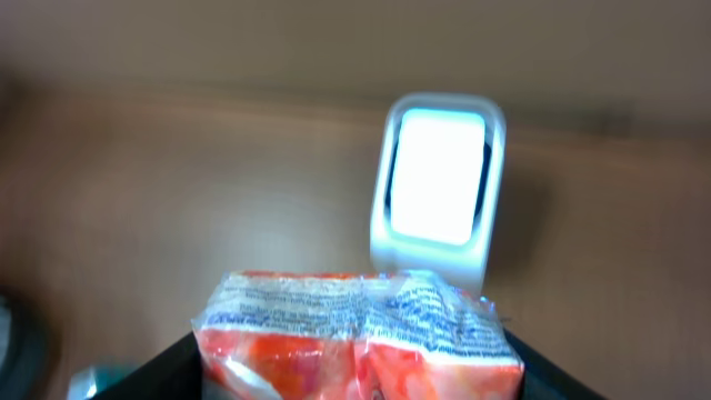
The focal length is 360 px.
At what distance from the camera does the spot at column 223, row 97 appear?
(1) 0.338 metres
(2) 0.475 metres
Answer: 2
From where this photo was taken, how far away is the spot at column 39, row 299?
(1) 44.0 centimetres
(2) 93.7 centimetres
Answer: 1
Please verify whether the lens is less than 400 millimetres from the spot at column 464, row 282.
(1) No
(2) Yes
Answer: 2
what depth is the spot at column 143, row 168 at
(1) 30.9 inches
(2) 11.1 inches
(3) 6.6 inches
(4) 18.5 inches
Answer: 4
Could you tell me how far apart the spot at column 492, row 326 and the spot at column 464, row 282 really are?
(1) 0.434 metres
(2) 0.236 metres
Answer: 2
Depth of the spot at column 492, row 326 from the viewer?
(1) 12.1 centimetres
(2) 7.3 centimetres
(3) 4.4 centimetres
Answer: 2
